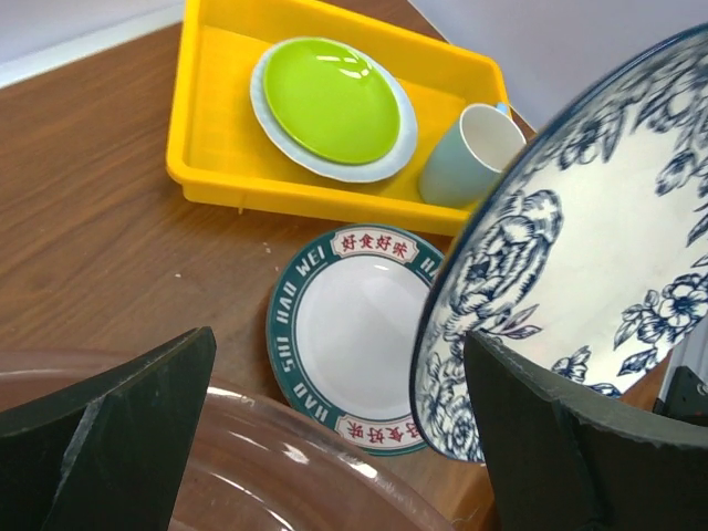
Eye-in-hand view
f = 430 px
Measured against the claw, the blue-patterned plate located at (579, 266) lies right.
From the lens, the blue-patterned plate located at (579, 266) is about 7.5 in away.
